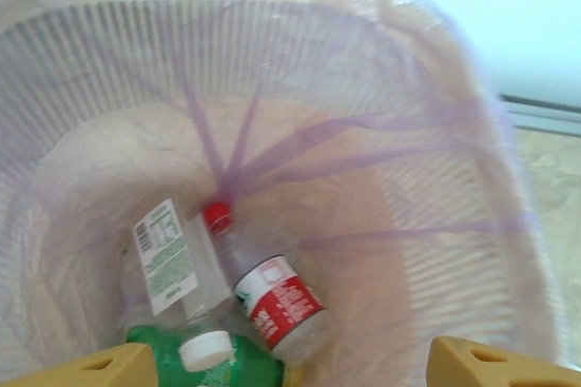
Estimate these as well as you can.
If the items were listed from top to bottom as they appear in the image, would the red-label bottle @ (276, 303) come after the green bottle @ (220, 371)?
no
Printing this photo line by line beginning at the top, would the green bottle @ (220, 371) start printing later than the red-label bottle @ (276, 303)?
yes
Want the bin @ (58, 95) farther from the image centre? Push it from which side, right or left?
right
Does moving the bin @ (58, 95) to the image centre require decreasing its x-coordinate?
no
